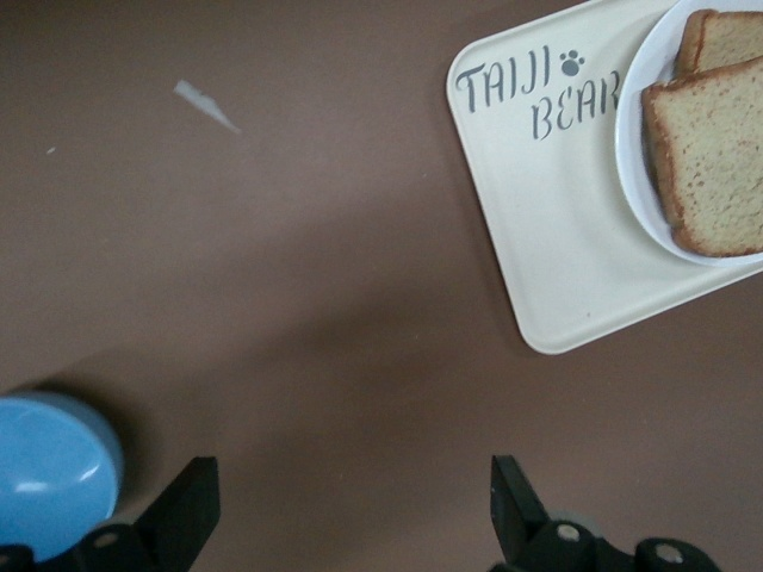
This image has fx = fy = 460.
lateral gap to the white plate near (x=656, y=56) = right 22 cm
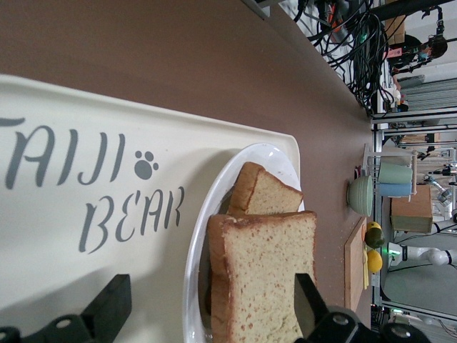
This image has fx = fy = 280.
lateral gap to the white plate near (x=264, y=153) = right 4 cm
